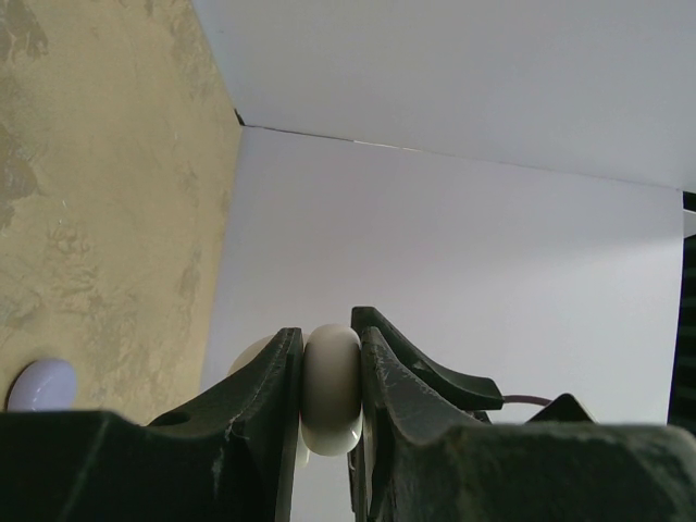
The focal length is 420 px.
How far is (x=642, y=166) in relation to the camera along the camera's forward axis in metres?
0.80

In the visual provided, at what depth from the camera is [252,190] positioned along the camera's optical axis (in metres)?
0.80

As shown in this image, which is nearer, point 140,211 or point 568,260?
point 140,211

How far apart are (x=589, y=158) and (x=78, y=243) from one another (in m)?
0.82

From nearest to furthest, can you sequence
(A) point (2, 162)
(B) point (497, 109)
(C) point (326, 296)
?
(A) point (2, 162) < (B) point (497, 109) < (C) point (326, 296)

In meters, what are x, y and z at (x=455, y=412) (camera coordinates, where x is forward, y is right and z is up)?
(0.078, 0.019, -0.027)

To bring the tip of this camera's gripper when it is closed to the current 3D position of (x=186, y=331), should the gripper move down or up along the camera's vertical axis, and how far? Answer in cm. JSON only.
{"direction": "down", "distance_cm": 7.1}

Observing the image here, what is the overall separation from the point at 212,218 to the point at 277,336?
58.5 cm

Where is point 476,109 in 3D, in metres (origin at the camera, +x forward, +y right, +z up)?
(0.669, 0.196, 0.247)

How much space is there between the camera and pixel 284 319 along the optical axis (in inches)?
30.35

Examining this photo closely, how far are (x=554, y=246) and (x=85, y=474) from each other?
0.92m

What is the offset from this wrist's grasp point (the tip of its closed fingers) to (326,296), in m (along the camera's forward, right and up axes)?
(0.637, -0.042, -0.034)

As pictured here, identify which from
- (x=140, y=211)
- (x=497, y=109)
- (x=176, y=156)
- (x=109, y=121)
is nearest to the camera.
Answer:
(x=109, y=121)

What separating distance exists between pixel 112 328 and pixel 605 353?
85.6 centimetres

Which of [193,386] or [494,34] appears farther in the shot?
[193,386]

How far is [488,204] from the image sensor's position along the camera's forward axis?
0.84 meters

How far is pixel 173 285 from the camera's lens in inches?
21.00

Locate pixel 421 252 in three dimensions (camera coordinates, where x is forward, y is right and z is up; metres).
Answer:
(0.815, 0.130, 0.023)

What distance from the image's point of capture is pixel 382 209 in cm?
82.1

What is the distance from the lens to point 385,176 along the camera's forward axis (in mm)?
831

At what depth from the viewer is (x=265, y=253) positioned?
784 mm

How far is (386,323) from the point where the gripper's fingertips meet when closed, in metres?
0.09

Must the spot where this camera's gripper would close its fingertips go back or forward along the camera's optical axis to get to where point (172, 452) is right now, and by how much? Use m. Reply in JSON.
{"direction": "back", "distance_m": 0.106}

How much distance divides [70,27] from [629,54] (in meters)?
0.58

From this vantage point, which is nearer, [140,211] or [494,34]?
[140,211]

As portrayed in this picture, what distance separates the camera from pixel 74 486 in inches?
1.21

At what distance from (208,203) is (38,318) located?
0.37m
